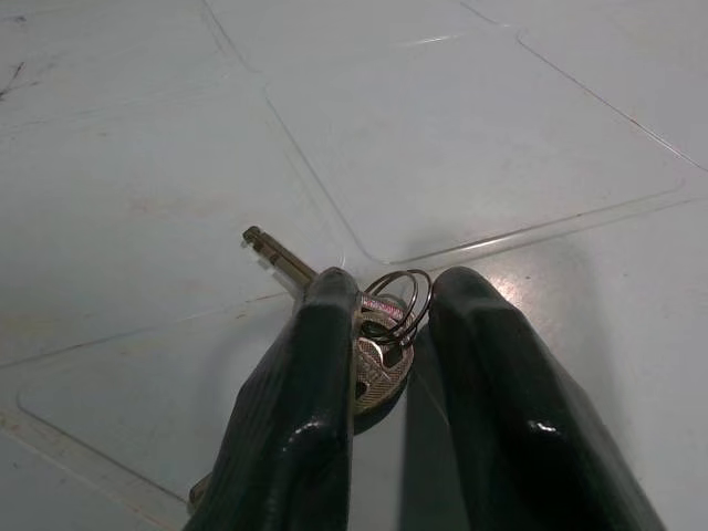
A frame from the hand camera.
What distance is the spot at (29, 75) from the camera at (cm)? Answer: 21.1
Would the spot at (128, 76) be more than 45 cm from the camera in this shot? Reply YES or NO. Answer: NO
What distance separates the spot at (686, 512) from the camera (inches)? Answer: 3.3
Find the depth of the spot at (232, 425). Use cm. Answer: 6.7
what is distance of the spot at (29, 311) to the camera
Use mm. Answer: 123
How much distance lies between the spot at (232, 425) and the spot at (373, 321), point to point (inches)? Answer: 2.2
